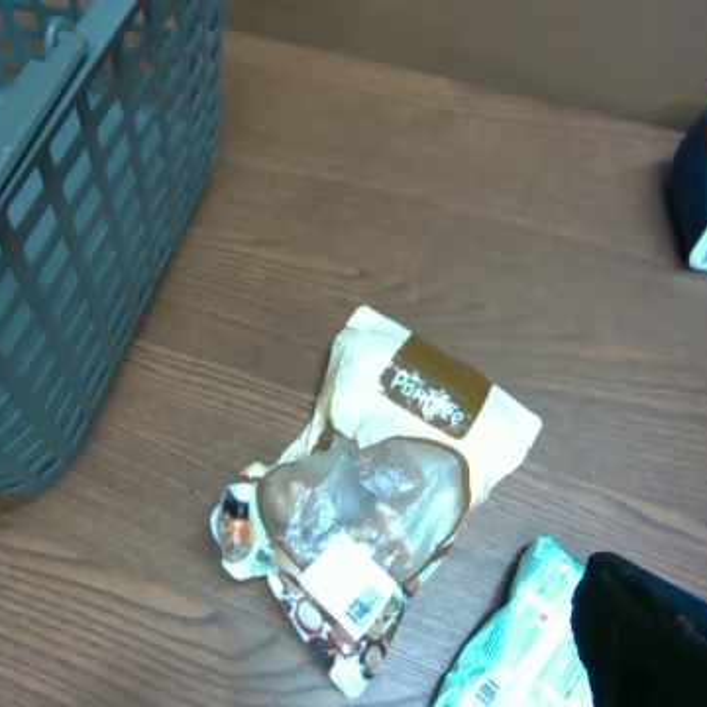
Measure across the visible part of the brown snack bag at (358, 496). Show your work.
Actual size ≈ 12.2 cm
Opposite edges: (287, 448), (443, 555)
Size in the image = √((443 − 287)² + (555 − 448)²) = 189 px
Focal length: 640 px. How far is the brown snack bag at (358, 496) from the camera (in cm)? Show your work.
Depth = focal length × actual size / size in the image = 640 × 12.2 / 189 = 41.3 cm
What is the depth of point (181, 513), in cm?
43.1
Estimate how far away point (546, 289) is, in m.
0.51
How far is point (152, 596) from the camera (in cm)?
40.7
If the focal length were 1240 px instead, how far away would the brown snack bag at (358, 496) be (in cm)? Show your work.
Depth = focal length × actual size / size in the image = 1240 × 12.2 / 189 = 80.0 cm
